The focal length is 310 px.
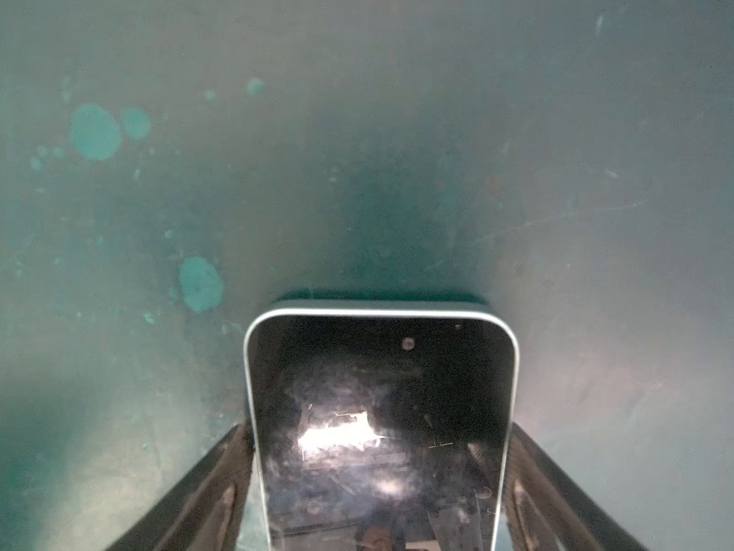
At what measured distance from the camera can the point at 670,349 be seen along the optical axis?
3.24 inches

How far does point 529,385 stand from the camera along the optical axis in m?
0.087

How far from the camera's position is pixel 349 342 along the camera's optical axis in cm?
7.8

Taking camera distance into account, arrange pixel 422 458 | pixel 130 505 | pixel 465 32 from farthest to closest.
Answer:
pixel 130 505, pixel 422 458, pixel 465 32

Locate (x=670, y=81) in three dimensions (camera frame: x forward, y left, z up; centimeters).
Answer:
(6.6, -6.8, 4.1)

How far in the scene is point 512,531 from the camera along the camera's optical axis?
8.5 cm

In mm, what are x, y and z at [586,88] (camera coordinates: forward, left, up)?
(67, -49, 39)

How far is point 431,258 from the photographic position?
79 millimetres

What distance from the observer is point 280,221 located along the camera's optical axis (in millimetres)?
79

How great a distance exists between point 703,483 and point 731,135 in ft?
0.315

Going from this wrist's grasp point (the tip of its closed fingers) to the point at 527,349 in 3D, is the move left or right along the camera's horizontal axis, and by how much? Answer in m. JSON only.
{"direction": "right", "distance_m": 0.042}

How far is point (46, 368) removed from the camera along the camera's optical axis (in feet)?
0.310

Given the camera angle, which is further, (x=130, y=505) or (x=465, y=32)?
(x=130, y=505)

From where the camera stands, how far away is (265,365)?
80 millimetres

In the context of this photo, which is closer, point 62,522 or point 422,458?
point 422,458

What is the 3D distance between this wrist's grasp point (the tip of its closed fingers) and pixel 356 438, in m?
0.013

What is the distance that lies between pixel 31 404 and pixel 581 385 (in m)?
0.163

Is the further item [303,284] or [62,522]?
[62,522]

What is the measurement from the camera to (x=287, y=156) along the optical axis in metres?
0.074

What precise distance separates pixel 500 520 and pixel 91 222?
143 mm

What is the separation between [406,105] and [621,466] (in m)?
0.116

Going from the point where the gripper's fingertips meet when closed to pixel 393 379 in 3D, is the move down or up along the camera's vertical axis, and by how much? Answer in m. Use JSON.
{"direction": "up", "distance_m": 0.023}

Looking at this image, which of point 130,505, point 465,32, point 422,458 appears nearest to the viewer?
point 465,32

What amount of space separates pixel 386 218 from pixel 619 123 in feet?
0.187

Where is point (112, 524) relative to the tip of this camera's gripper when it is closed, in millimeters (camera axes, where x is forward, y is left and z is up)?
(14, 88, -32)

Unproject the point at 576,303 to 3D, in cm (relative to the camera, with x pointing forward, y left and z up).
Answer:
(8.0, -5.5, -0.7)

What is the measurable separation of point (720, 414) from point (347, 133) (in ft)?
0.420
